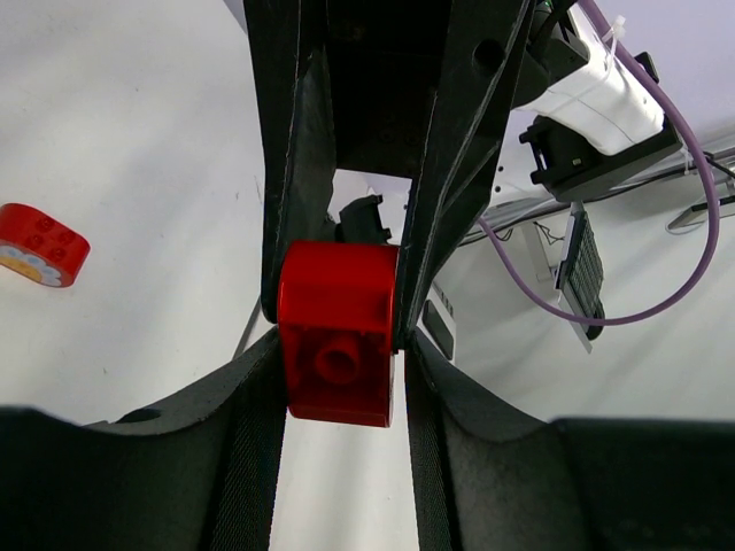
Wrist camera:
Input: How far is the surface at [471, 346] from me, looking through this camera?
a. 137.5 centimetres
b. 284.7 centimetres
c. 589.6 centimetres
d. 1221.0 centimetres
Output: a
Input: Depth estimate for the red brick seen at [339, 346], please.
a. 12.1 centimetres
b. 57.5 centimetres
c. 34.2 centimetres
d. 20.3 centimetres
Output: a
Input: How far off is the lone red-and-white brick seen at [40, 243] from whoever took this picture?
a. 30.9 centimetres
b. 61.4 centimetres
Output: a
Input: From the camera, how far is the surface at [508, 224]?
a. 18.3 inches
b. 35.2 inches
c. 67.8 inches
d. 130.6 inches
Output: b
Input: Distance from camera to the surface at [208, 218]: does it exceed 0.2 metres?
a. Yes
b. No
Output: a
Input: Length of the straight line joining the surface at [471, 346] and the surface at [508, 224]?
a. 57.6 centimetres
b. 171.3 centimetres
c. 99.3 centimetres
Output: a
